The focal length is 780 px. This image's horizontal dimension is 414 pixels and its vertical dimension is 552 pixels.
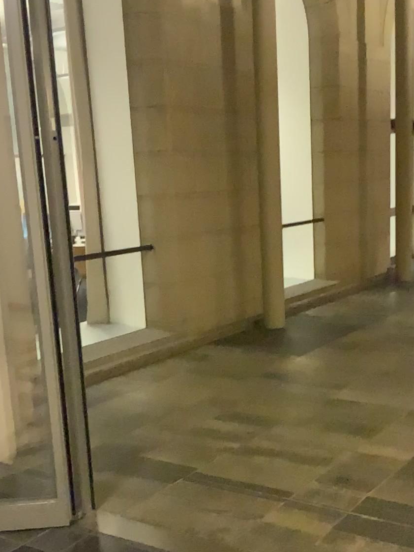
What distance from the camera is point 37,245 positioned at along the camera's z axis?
11.0 ft

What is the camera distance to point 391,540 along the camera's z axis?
3.10 m

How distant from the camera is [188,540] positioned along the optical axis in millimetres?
3209

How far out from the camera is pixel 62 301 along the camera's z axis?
342 centimetres

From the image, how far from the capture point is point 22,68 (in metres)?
3.16

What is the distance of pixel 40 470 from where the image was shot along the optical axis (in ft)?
13.1

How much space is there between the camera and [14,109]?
3.17 metres
